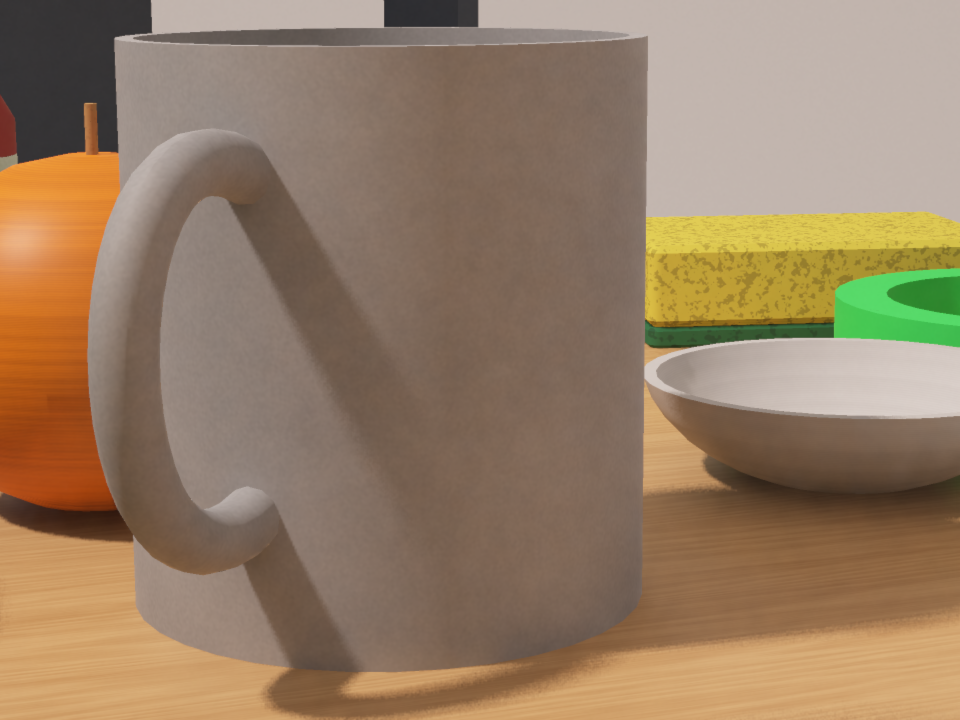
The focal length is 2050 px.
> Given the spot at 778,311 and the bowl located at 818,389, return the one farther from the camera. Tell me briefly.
Looks like the spot at 778,311.
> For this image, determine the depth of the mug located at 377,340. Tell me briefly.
That's 0.312 metres.
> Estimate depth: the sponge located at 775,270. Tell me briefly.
0.588 metres, roughly.
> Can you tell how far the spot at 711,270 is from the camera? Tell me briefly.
The depth is 0.586 metres.
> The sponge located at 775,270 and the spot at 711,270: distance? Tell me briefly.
Close to 0.019 metres.
